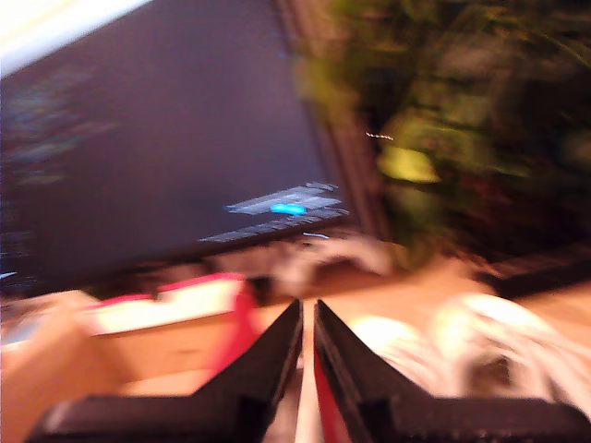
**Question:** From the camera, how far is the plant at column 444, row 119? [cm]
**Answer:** I'd estimate 38.9 cm.

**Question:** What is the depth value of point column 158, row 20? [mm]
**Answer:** Close to 455 mm.

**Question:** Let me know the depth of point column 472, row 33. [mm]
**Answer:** 377 mm or so.

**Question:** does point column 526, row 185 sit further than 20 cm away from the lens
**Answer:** Yes.

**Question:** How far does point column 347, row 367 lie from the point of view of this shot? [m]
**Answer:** Maybe 0.088 m.

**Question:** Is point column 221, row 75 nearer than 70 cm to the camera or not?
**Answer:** Yes.

